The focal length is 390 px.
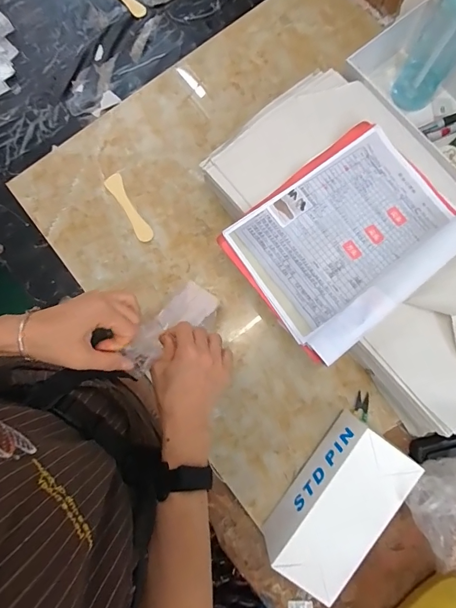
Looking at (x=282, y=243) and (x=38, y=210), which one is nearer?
(x=282, y=243)

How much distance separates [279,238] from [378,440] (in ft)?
1.092

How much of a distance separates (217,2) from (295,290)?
67.0 centimetres

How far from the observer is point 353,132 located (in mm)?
603

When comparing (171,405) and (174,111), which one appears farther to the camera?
(174,111)

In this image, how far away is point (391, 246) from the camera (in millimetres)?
579

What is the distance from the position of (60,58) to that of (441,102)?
0.797m

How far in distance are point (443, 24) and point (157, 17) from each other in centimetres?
56.9

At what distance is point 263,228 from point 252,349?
0.222 meters

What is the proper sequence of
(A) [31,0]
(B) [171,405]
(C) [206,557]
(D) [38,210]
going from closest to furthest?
(C) [206,557]
(B) [171,405]
(D) [38,210]
(A) [31,0]

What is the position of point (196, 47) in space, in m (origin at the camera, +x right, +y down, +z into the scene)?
(-0.066, -0.536, 0.784)

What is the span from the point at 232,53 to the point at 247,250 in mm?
466

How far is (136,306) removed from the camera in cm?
43.2

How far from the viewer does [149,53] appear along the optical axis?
2.654ft

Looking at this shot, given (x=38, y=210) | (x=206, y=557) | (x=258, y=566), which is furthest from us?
(x=38, y=210)

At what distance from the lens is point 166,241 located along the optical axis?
0.725 meters

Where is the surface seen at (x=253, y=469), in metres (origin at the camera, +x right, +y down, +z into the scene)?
(0.044, 0.282, 0.675)

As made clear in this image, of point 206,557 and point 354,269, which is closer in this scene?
point 206,557

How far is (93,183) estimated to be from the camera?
29.58 inches

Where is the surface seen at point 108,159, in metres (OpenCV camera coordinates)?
(-0.237, -0.286, 0.756)

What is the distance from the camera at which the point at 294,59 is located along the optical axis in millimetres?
766

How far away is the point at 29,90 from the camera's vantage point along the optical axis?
80.6cm

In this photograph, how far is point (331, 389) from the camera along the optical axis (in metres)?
0.683
